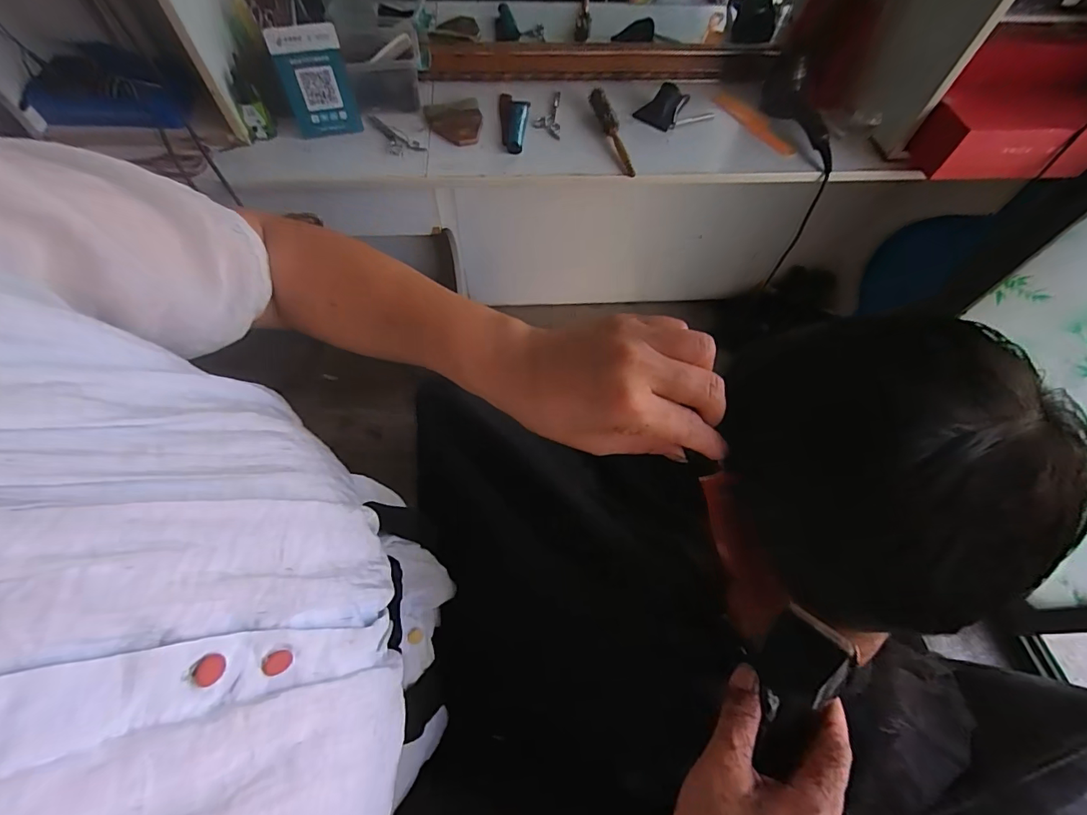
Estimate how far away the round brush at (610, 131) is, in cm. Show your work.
Edge pixels: (592, 89), (634, 176)
Physical size parallel to the image plane ≈ 19.6 cm
Size in the image = √((634 - 592)² + (176 - 89)²) = 97 px
Focal length ≈ 460 px
Depth = focal length × physical size / size in the image = 460 × 19.6 / 97 = 92.9 cm
